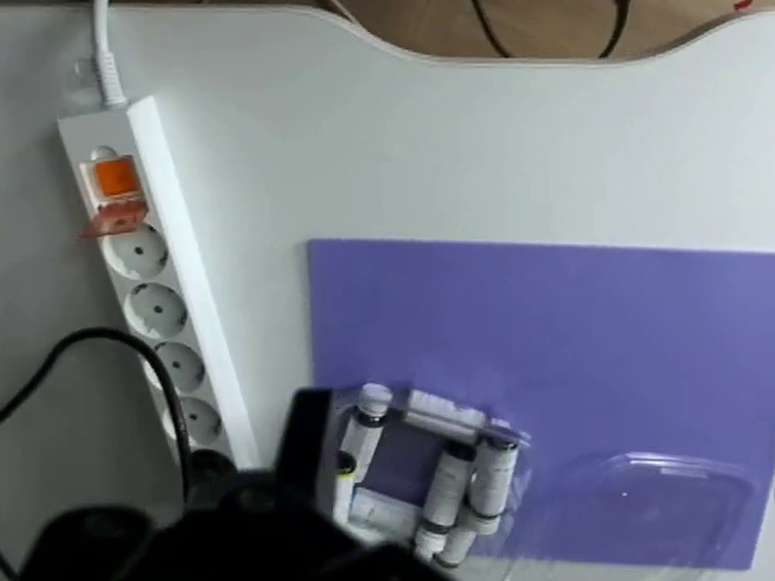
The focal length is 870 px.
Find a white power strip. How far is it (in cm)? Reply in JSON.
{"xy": [155, 263], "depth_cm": 54.8}
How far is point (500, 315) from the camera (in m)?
0.579
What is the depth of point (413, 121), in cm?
52.7
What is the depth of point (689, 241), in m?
0.549
